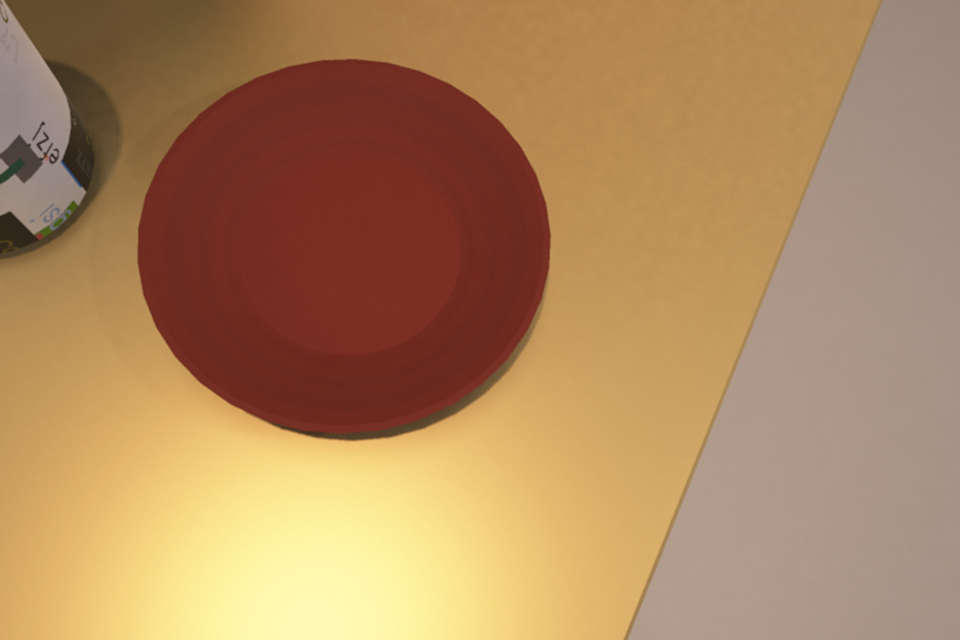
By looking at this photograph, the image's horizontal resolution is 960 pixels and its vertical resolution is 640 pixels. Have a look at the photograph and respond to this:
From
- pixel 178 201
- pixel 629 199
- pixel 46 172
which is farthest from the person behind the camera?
pixel 629 199

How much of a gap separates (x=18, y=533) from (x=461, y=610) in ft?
0.552

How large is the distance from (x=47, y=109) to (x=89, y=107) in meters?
0.065

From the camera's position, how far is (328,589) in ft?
1.031

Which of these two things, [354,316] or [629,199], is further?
[629,199]

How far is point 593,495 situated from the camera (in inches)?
13.15

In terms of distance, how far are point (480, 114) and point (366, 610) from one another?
208mm

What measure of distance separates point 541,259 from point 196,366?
141mm

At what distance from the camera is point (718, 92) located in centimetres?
40.2

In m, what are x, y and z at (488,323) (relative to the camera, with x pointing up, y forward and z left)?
(-0.001, 0.338, -0.003)

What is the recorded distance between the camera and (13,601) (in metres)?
0.304

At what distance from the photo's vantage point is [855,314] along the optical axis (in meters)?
1.391

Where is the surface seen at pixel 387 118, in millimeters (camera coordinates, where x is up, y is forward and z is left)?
(89, 369, 41)

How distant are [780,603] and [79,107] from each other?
3.856ft

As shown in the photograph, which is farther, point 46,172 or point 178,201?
point 178,201

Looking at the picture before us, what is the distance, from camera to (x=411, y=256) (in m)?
0.357

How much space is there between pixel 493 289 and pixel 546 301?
0.089 ft

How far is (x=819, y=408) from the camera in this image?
1332 mm

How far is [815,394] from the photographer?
1.339 meters

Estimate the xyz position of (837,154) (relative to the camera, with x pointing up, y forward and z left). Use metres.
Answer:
(0.295, 1.491, -0.638)

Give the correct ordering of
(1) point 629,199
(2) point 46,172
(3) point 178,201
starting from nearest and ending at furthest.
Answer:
(2) point 46,172 → (3) point 178,201 → (1) point 629,199

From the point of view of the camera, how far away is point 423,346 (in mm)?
341
